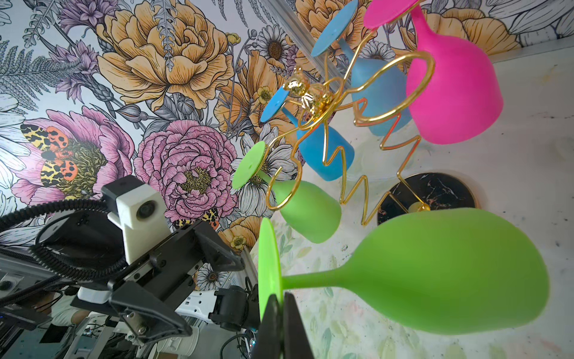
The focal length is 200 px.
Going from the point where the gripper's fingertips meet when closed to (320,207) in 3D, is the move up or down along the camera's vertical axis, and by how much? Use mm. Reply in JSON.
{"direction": "up", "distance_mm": 25}

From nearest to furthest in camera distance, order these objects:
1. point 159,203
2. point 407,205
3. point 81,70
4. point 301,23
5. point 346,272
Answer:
point 346,272 < point 159,203 < point 407,205 < point 81,70 < point 301,23

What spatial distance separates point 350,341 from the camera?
1.194 ft

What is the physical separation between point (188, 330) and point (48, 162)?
69.8 centimetres

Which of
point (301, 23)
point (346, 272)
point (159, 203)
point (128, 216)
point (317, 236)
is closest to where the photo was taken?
point (346, 272)

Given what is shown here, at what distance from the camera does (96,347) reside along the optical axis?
67.1cm

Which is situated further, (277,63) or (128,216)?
(277,63)

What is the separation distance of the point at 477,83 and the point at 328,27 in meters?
0.199

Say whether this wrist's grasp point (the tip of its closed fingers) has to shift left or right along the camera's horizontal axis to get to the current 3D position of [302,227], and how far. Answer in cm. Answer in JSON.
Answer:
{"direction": "right", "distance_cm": 3.4}

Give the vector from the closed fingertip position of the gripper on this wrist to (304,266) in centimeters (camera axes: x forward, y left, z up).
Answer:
(44.0, -6.4, -13.9)

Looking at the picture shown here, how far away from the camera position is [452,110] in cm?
21.5

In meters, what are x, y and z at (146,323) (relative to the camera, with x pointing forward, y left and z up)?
(0.191, 0.129, -0.119)

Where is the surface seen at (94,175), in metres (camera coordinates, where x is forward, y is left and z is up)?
(0.593, 0.550, 0.041)

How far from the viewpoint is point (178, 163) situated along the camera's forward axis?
67.1 centimetres

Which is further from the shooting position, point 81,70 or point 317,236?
point 81,70

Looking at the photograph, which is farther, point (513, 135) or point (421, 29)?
point (513, 135)

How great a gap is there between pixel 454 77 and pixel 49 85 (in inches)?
32.85

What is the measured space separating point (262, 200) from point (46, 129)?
64.2cm

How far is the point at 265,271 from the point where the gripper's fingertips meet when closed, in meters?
0.020

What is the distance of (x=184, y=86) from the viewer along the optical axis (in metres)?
0.622

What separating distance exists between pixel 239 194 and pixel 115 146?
0.401 meters

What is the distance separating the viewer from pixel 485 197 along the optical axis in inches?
12.33

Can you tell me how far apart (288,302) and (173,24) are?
75.8 cm

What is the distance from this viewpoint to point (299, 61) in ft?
2.434

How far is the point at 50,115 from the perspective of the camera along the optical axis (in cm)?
52.5

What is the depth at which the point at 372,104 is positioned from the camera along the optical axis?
11.91 inches

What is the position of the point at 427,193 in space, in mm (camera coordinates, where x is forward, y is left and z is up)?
(361, -264, -6)
